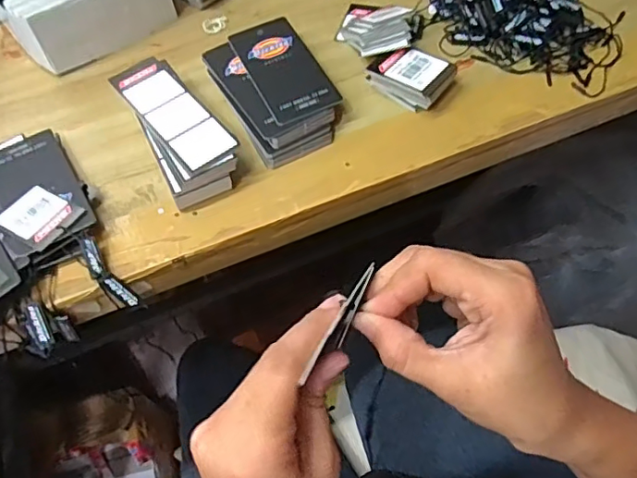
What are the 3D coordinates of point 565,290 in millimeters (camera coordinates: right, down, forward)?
(420, 89, 913)

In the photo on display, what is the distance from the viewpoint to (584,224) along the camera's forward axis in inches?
37.44

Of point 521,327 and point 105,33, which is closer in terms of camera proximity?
point 521,327

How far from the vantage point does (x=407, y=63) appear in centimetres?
40.0

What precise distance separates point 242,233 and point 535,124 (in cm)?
21.8

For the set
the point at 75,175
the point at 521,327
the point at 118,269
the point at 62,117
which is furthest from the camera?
the point at 62,117

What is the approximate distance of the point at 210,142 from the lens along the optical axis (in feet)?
1.22

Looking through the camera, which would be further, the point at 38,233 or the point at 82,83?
the point at 82,83

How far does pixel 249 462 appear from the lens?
192 millimetres

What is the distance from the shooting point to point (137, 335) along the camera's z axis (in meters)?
1.15

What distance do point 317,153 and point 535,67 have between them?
0.18m

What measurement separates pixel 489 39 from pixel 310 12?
0.15 meters

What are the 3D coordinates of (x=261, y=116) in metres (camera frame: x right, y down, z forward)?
(-0.039, -0.084, 0.391)

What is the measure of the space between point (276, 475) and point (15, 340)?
230 mm

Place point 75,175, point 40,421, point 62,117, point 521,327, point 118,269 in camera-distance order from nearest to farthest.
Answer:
point 521,327 < point 118,269 < point 75,175 < point 62,117 < point 40,421

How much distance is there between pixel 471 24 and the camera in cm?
43.9

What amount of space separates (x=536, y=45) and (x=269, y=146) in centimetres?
22.1

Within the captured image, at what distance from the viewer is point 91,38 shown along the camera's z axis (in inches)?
18.24

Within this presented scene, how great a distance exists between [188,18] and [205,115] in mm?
157

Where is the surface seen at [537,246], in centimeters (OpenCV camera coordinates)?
(35.0, 1.3, 86.4)

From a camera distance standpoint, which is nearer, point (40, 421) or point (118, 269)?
point (118, 269)

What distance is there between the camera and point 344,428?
0.56 meters

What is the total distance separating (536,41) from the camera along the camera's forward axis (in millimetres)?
424
